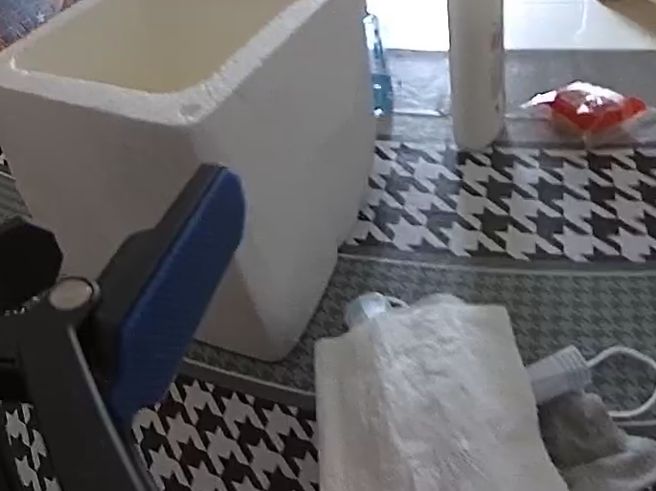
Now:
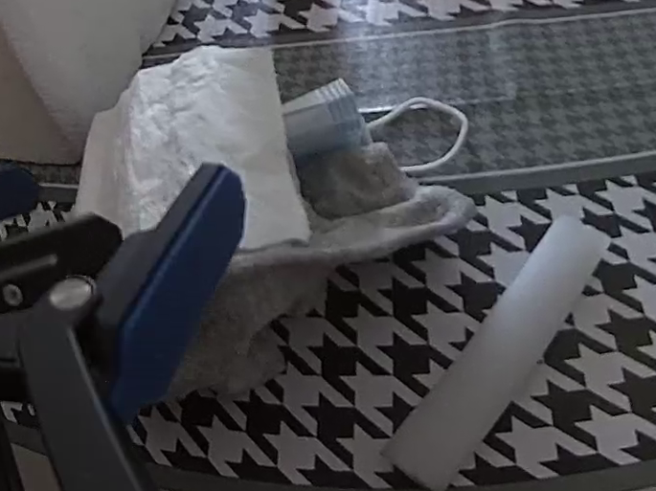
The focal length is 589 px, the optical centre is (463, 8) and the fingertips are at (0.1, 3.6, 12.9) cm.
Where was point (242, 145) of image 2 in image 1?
[504, 418]
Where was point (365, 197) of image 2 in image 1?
[583, 445]
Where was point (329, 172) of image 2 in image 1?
[553, 421]
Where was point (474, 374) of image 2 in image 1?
out of view
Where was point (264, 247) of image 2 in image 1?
out of view
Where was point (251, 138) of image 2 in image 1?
[509, 410]
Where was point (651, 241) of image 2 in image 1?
out of view
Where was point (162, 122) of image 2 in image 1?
[415, 380]
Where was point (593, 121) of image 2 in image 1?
out of view
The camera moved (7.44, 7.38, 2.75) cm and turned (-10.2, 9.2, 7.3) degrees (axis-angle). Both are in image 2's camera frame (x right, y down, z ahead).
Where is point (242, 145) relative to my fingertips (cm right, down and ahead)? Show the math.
Match in image 1: (504, 418)
Lens distortion: too large to triangulate
Estimated depth: about 18.1 cm
Right of the camera: about -7.3 cm
Down from the camera: about 4.5 cm
Offset = (right, down, depth) - fingertips = (-7.3, 4.5, 18.1) - (0.1, 3.6, 12.9) = (-7.4, 0.9, 5.2) cm
If I closed now, would that point be between the fingertips? no
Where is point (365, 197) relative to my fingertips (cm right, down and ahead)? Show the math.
Match in image 1: (583, 445)
Lens distortion: too large to triangulate
Estimated depth: about 20.6 cm
Right of the camera: about -3.6 cm
Down from the camera: about 6.9 cm
Offset = (right, down, depth) - fingertips = (-3.6, 6.9, 20.6) - (0.1, 3.6, 12.9) = (-3.7, 3.3, 7.7) cm
If I closed now, would that point be between the fingertips? no
